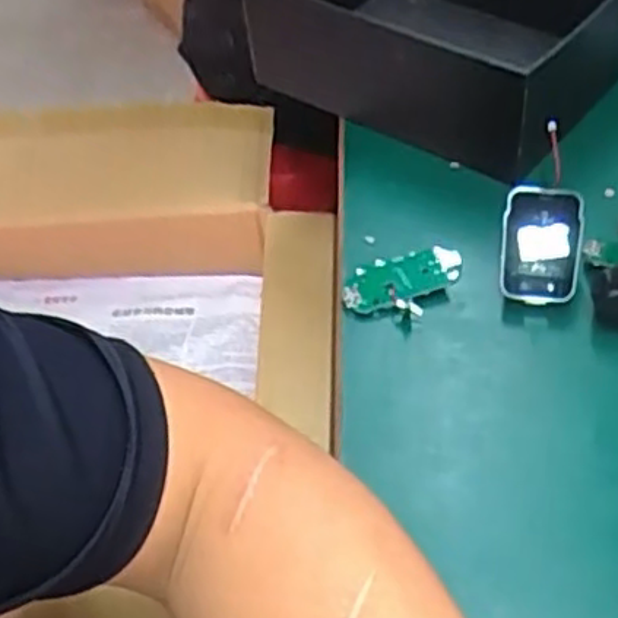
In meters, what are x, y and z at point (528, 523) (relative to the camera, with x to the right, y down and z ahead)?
(0.107, 0.105, 0.418)

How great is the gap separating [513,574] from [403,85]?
333 millimetres

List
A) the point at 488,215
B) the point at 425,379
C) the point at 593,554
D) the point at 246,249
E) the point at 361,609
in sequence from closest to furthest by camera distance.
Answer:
the point at 361,609 < the point at 593,554 < the point at 425,379 < the point at 488,215 < the point at 246,249

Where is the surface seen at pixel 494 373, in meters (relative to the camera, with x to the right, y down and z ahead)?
(0.103, 0.036, 0.483)

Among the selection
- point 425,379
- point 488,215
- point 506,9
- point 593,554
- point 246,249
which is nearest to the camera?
point 593,554

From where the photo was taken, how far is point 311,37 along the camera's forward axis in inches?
24.00

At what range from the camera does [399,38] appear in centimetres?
56.2

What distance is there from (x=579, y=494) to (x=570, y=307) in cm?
12.7

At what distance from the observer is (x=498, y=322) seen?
1.666 ft

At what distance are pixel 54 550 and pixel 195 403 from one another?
8.4cm

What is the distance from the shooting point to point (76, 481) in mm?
317

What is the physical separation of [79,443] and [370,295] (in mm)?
244

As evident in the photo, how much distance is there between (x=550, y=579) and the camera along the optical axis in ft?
1.310

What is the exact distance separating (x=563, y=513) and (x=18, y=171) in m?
0.654

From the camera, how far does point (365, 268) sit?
548 mm

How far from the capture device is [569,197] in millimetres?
513

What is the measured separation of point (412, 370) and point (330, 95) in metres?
0.235

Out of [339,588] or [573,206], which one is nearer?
[339,588]

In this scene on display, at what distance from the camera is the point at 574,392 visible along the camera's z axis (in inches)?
18.34

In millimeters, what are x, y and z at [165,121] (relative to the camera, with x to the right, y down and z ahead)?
(-134, -177, 880)

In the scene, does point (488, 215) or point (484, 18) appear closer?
point (488, 215)

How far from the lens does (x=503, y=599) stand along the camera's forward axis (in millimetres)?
399

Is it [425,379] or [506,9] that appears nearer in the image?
[425,379]
